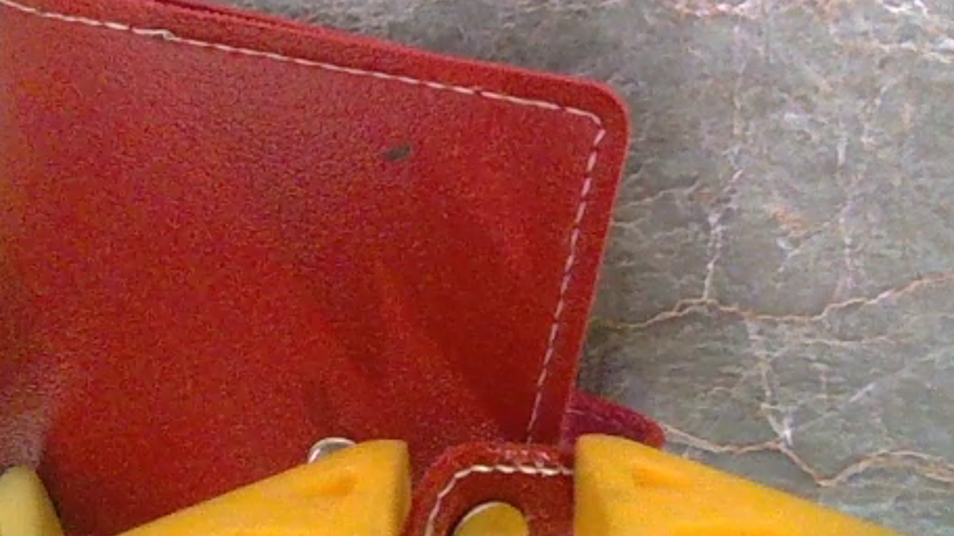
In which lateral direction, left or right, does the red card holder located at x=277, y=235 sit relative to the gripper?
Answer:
left
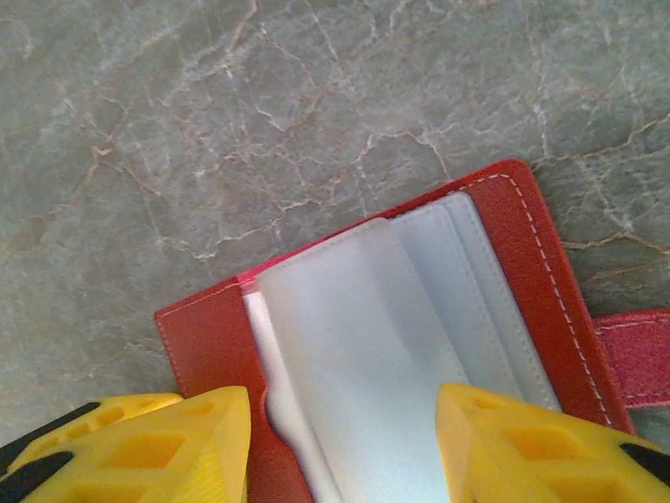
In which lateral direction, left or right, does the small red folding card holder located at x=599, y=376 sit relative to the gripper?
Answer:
right
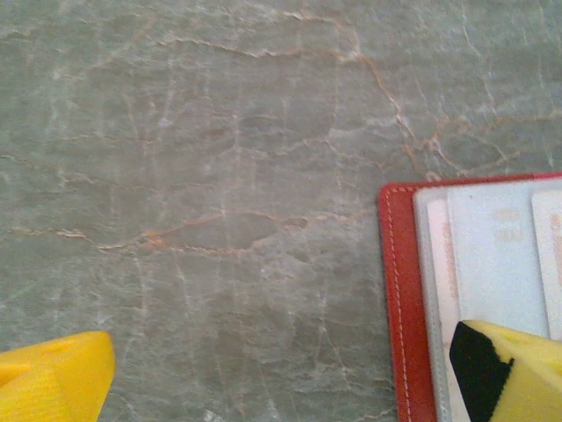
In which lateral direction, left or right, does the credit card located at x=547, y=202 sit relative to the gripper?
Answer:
right
